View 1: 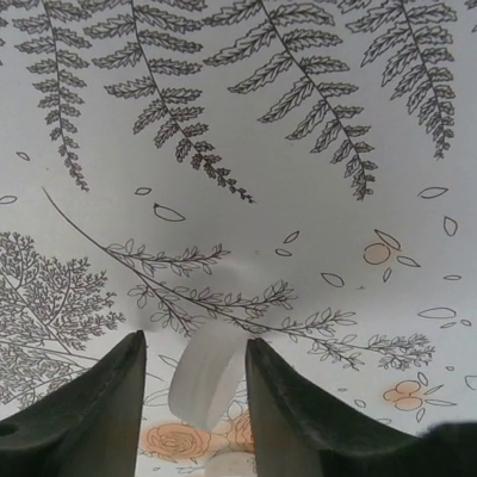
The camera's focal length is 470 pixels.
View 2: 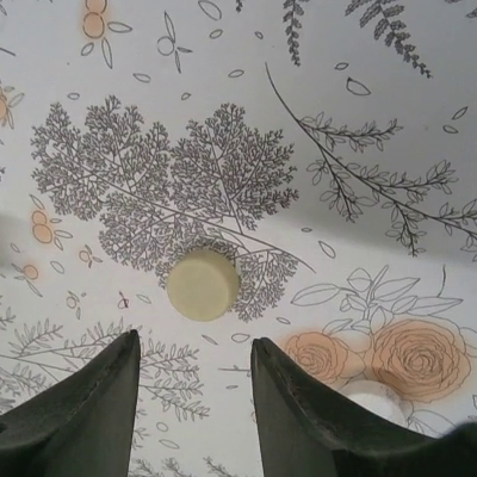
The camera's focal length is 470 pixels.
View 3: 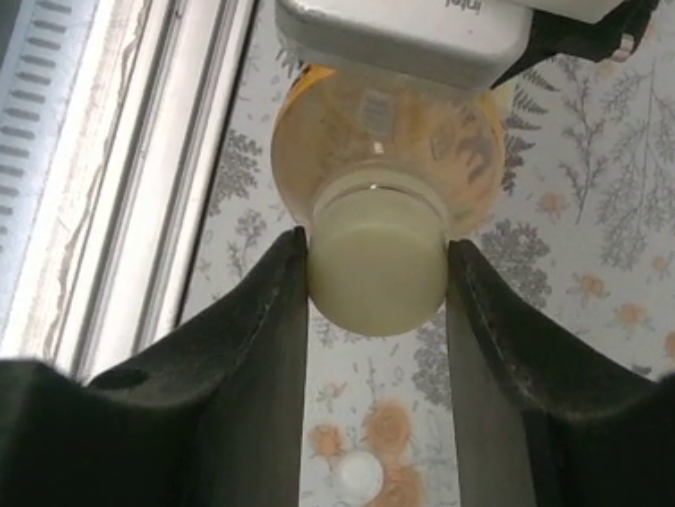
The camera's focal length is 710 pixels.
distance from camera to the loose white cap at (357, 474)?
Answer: approximately 0.425 m
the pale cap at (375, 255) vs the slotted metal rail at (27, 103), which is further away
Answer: the slotted metal rail
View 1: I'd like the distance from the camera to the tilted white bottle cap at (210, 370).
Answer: approximately 0.147 m
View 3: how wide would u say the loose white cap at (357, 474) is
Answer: approximately 0.029 m
